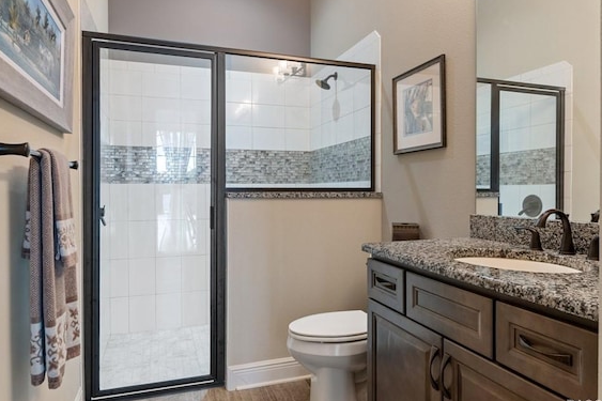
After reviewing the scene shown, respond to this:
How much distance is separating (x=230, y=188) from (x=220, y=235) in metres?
0.29

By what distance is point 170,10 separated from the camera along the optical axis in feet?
10.5

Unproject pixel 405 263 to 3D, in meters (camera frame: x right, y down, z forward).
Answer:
(0.36, 0.21, 1.31)

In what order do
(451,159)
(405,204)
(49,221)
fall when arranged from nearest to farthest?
(49,221) → (451,159) → (405,204)

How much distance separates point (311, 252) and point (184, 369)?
1.03m

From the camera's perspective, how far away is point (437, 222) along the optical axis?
1987 mm

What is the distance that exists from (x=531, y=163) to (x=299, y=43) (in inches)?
104

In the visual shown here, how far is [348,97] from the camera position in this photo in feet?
9.04

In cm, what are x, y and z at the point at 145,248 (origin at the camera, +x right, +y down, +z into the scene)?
(-98, 30, 244)

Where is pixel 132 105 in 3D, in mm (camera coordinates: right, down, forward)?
(-1031, -583, 2346)

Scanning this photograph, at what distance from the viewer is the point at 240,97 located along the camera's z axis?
2457 millimetres

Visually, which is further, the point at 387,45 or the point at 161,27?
the point at 161,27

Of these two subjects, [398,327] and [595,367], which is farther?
[398,327]

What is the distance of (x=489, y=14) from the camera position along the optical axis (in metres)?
1.66

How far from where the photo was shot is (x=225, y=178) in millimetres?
2325

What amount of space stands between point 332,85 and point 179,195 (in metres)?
1.34

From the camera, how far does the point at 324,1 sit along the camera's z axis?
10.9 ft

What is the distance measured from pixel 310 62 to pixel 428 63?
839mm

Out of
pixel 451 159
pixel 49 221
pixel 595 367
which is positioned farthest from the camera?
pixel 451 159

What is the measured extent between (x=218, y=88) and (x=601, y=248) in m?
2.13

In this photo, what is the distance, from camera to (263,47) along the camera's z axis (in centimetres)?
347

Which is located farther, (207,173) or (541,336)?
(207,173)

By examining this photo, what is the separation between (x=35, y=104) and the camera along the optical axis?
114cm
